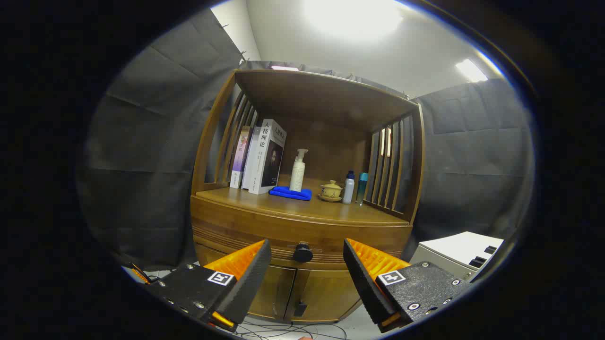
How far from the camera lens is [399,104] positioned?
0.348m

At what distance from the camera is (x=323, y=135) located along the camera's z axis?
0.648 meters

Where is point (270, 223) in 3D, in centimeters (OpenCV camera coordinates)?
(-6.6, 10.1, 27.0)

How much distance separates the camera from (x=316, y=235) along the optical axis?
274 millimetres

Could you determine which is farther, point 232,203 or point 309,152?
point 309,152

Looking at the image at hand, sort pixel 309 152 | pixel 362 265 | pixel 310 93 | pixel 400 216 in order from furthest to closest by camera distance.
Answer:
pixel 309 152 > pixel 310 93 > pixel 400 216 > pixel 362 265

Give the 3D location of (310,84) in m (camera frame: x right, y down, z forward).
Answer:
(0.012, -0.287, 0.351)

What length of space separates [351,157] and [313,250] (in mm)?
500

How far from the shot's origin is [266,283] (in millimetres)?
262

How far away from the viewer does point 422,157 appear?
0.308 meters

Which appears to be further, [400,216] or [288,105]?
[288,105]

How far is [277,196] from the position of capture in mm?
465

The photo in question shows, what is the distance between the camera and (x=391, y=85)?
104.6 cm

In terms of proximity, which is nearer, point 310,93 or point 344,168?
point 310,93

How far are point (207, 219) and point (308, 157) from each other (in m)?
0.475

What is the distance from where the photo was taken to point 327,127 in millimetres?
651

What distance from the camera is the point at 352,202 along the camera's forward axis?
1.845 ft

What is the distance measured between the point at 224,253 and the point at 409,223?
1.420 feet

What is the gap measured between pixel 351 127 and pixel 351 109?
0.173 metres

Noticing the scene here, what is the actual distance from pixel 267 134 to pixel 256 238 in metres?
0.335

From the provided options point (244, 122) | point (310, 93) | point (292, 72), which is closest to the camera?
point (292, 72)

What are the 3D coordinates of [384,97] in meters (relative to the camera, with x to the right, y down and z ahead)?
(0.217, -0.253, 0.337)

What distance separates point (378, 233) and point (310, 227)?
0.150 metres
